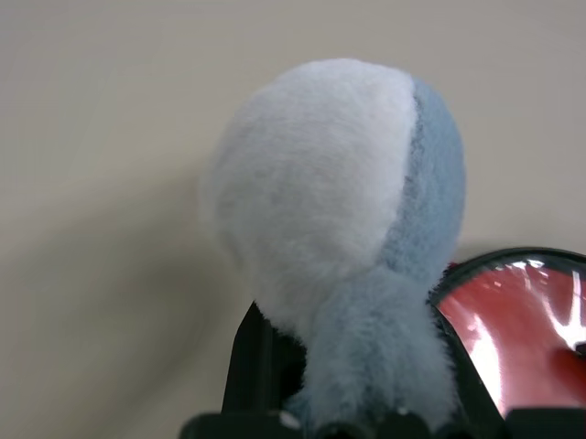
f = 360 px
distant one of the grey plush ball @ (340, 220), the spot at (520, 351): The spot at (520, 351)
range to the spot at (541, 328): 178 mm
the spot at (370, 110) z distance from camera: 76 mm
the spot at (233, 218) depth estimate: 83 mm
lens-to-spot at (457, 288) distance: 179 mm
